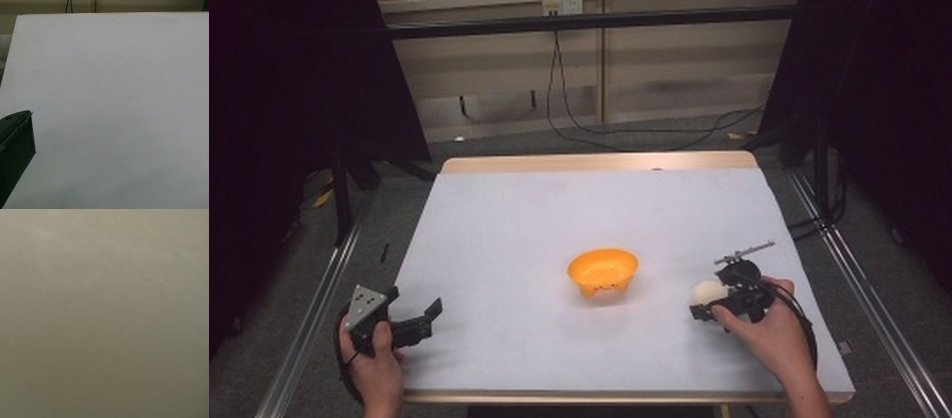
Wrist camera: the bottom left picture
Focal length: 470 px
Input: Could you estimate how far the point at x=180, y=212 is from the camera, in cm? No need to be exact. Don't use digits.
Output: seven centimetres
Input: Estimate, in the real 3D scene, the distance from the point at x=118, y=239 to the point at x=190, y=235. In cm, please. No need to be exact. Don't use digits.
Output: one centimetre
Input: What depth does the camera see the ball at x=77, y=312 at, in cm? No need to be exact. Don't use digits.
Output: seven centimetres
